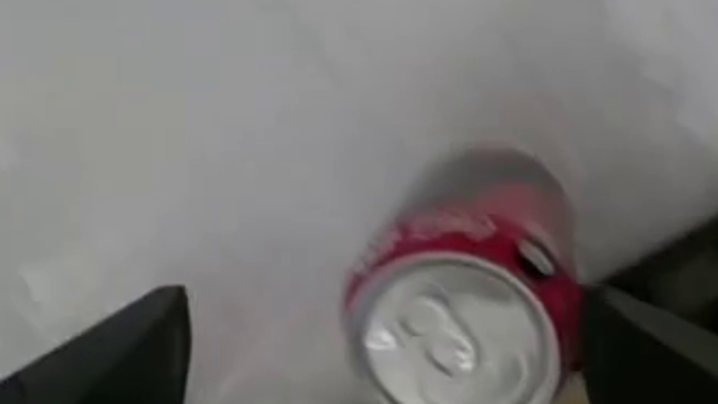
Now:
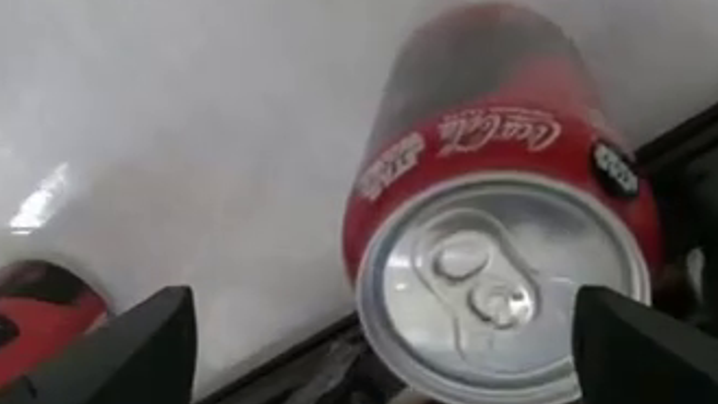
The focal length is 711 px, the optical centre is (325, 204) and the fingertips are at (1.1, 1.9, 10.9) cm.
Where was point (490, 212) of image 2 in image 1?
[441, 284]
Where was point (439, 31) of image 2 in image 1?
[445, 162]
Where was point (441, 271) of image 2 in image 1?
[407, 329]
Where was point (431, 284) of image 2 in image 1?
[400, 339]
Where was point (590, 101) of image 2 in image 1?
[541, 218]
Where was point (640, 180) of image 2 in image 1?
[555, 267]
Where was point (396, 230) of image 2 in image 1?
[376, 298]
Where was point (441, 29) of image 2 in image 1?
[447, 160]
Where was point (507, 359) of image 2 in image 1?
[459, 402]
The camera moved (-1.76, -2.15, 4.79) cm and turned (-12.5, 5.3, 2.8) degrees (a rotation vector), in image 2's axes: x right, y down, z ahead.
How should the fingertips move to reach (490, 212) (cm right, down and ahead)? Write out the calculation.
Same point in image 1: (441, 284)
Lens distortion: small
With the camera's turn undone = (441, 284) rotated by (12.5, -5.3, -2.8) degrees = (374, 124)
Disparity in x = 374 - 490 = -116 px
Pixels from centre = 374 - 325 = 49 px
Depth = (focal length * move right - pixels from centre * move ahead) / disparity = (711 * (-1.76) - 49 * 4.79) / (-116) = (-1251.36 - 234.71) / (-116) = -1486.07 / (-116) = 12.8 cm
Right of the camera = (x - centre x) * depth / focal length = (490 - 325) * 12.8 / 711 = 3.0 cm
Down from the camera = (y - centre y) * depth / focal length = (212 - 204) * 12.8 / 711 = 0.1 cm
Offset = (right, down, depth) - fingertips = (3.0, 0.1, 12.8) - (1.1, 1.9, 10.9) = (1.9, -1.8, 1.9) cm
If I closed now, would that point be between the fingertips? no
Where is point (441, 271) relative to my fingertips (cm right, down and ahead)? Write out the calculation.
Same point in image 1: (407, 329)
Lens distortion: small
With the camera's turn undone = (407, 329) rotated by (12.5, -5.3, -2.8) degrees = (342, 170)
Disparity in y = 170 - 271 = -101 px
Pixels from centre = 170 - 204 = -34 px
Depth = (focal length * move down - pixels from centre * move ahead) / disparity = (711 * (-2.15) - (-34) * 4.79) / (-101) = (-1528.65 - (-162.86)) / (-101) = -1365.79 / (-101) = 13.5 cm
Right of the camera = (x - centre x) * depth / focal length = (441 - 325) * 13.5 / 711 = 2.2 cm
Down from the camera = (y - centre y) * depth / focal length = (271 - 204) * 13.5 / 711 = 1.3 cm
Offset = (right, down, depth) - fingertips = (2.2, 1.3, 13.5) - (1.1, 1.9, 10.9) = (1.1, -0.6, 2.6) cm
If I closed now, would that point be between the fingertips? no
